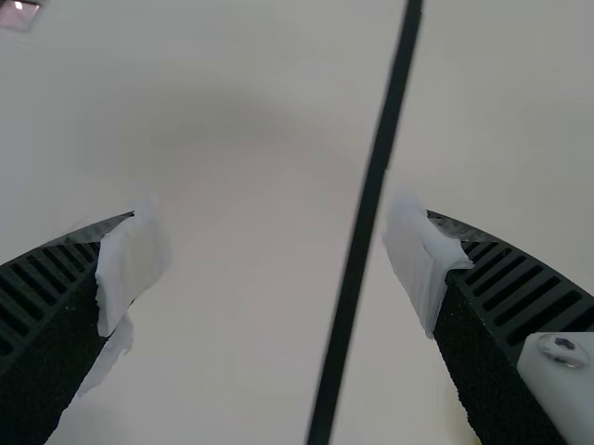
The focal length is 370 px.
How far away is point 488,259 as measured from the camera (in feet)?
0.274

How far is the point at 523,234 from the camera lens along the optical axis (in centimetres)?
32.5

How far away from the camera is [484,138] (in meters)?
0.344

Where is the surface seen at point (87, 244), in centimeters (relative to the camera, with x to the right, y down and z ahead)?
(-5.2, 0.5, 8.9)

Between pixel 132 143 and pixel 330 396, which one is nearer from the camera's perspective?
pixel 330 396

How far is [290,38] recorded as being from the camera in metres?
0.360

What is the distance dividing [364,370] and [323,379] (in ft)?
0.112

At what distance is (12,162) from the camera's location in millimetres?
322

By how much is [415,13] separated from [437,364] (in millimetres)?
342

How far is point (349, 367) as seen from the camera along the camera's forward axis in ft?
0.971

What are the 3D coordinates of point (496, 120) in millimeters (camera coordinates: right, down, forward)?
(191, -98, 349)

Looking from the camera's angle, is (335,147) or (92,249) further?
(335,147)

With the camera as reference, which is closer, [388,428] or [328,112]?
[388,428]

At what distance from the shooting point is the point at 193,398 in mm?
285

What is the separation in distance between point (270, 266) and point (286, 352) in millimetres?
71

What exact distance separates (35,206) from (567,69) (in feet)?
1.718

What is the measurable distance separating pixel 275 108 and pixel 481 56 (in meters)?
0.217

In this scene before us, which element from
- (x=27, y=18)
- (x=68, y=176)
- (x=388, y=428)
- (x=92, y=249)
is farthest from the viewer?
(x=27, y=18)

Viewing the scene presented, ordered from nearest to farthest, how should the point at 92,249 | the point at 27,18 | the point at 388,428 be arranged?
the point at 92,249, the point at 388,428, the point at 27,18

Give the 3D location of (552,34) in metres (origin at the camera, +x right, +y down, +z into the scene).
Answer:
(0.264, -0.194, 0.373)

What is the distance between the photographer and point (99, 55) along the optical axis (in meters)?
0.348

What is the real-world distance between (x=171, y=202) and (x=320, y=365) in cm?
18.7

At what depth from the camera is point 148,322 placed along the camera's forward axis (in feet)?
0.972
